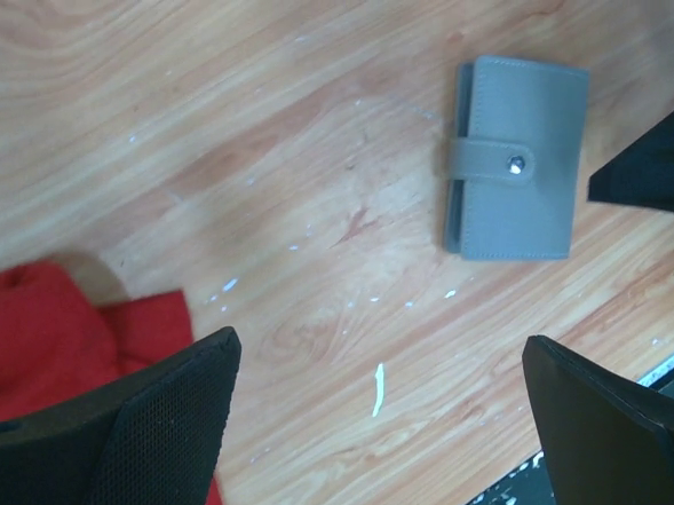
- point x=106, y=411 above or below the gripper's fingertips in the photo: below
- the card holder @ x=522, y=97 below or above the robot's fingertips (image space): above
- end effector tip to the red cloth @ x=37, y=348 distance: 0.165 m
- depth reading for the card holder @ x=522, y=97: 0.254 m
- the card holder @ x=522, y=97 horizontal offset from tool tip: right: 0.069 m
